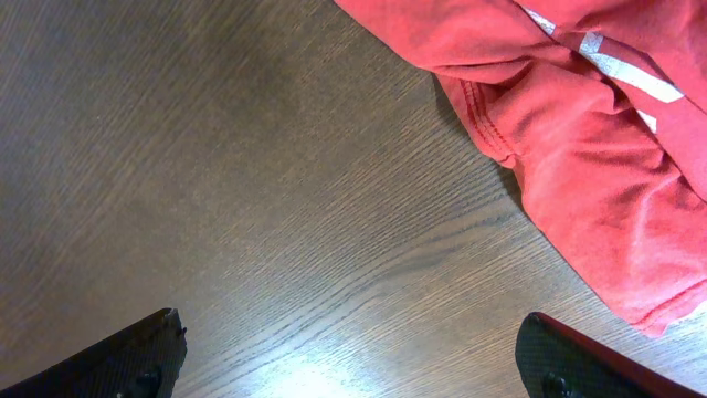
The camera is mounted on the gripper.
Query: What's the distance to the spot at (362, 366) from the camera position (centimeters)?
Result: roughly 27.9 centimeters
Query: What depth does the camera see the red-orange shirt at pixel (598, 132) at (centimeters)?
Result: roughly 18.2 centimeters
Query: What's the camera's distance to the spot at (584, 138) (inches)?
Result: roughly 7.3 inches
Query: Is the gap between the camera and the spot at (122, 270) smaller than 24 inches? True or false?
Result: true
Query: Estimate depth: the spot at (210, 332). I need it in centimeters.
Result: roughly 29.5 centimeters
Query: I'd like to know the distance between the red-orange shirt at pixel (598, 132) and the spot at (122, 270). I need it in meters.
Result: roughly 0.342 meters
